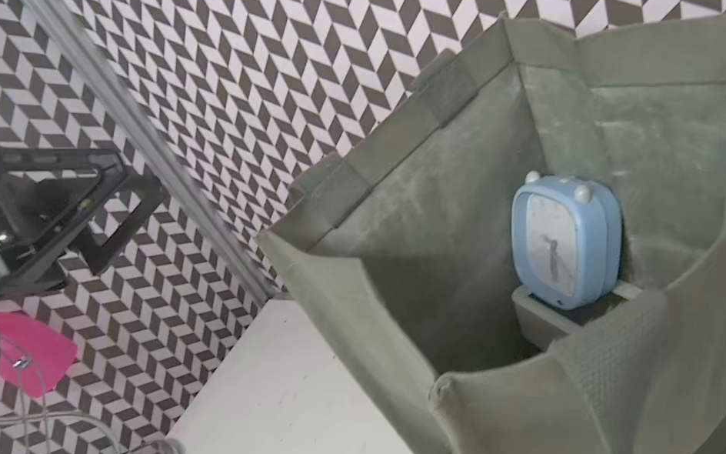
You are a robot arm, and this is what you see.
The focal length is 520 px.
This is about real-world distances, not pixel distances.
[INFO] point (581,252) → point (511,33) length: 15 centimetres
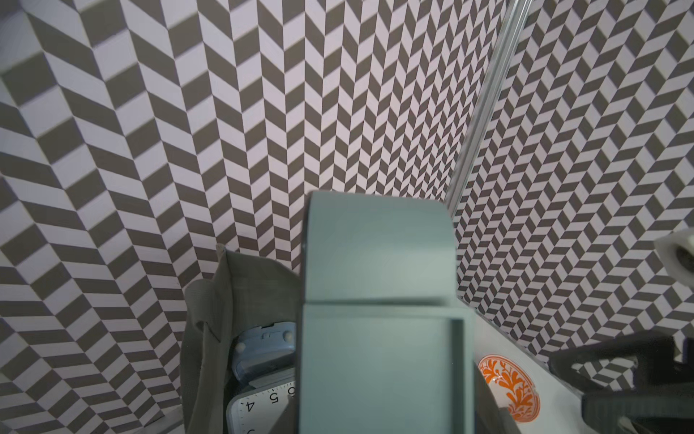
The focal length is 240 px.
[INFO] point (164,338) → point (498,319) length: 75 centimetres
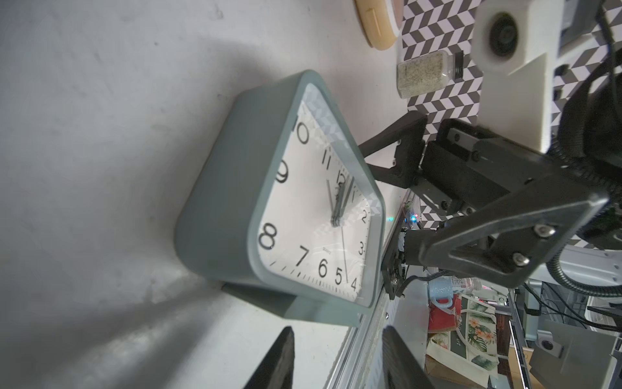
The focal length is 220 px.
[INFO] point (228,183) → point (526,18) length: 16 centimetres
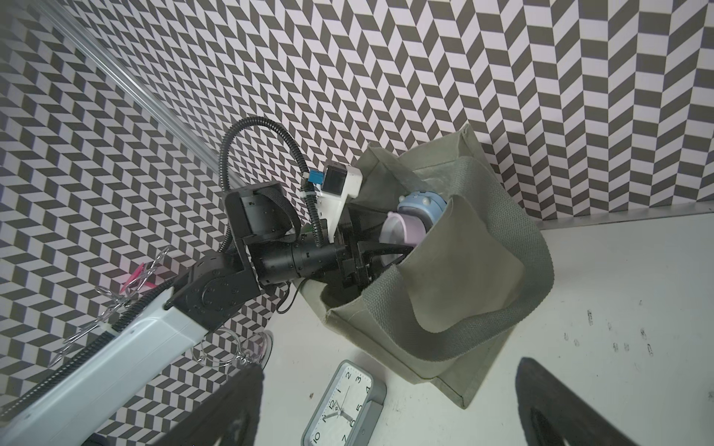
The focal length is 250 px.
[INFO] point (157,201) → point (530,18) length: 85 centimetres
